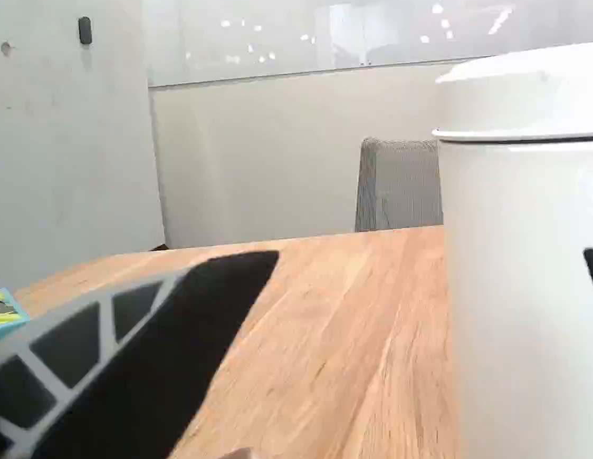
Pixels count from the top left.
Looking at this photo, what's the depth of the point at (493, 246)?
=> approx. 0.21 m
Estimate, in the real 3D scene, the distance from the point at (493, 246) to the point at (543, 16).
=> approx. 2.68 m
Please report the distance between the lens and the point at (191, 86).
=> approx. 3.05 m
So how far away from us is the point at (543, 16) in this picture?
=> approx. 2.35 m
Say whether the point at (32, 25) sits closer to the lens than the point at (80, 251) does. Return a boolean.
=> true
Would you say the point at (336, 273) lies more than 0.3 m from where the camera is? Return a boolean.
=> true
